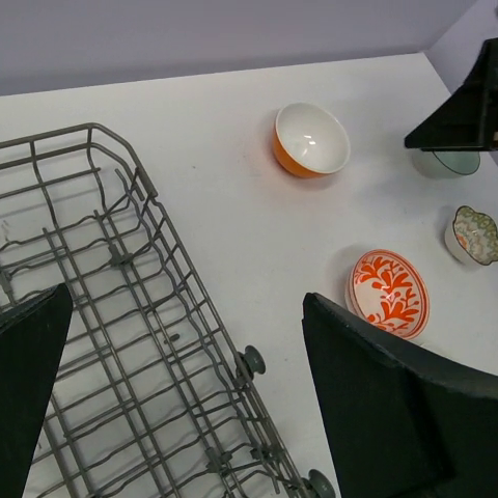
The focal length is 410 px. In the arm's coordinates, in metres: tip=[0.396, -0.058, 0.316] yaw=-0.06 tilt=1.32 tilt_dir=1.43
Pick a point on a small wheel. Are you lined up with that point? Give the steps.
Small wheel: pixel (317, 481)
Where the gripper would land if lowered vertically: (107, 384)
Gap right in the image: about 0.179 m
Gap up in the image: about -0.080 m
Image right, in the arm's axes = (cos(yaw), sin(yaw)) = (cos(-0.06), sin(-0.06)) = (0.998, -0.060)
Image up, in the arm's axes = (-sin(yaw), cos(yaw)) = (0.060, 0.998)
Move = gap right * image right + gap up * image up = 0.179 * (0.998, -0.060) + (-0.080) * (0.060, 0.998) = (0.174, -0.091) m
Goal = tip + move = (0.396, -0.058) + (0.174, -0.091) = (0.570, -0.149) m
Length of the move = sqrt(0.174^2 + (-0.091)^2) = 0.196 m
Lined up (within 0.02 m)? 0.196 >= 0.02, so no
